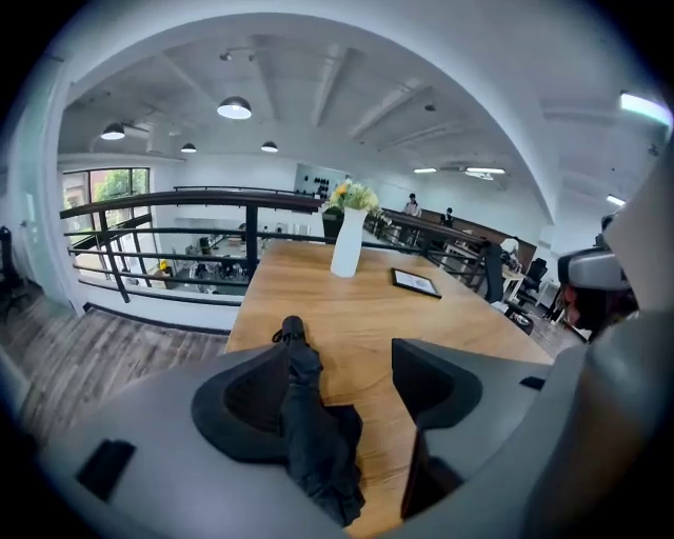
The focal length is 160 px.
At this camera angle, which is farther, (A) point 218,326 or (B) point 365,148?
(B) point 365,148

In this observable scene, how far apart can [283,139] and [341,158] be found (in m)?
2.322

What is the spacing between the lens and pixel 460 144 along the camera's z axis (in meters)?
3.035

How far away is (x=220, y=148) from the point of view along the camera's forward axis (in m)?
4.150

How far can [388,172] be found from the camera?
6.272 meters

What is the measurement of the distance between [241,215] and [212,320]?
237.55 inches

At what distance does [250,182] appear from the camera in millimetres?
5263

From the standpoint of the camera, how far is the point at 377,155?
19.038ft

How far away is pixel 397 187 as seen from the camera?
663.7 cm

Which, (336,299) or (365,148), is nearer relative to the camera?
(336,299)

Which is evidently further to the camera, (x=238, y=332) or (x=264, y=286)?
(x=264, y=286)

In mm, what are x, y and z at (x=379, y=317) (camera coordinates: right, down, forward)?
(115, 137, 409)

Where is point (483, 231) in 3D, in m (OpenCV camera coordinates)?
(5.165, -1.256, 4.347)

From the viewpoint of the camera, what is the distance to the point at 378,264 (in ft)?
2.458

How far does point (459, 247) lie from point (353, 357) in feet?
8.885

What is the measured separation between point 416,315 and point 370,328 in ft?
0.587

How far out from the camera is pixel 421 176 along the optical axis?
6627 millimetres

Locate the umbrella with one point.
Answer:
(300, 410)
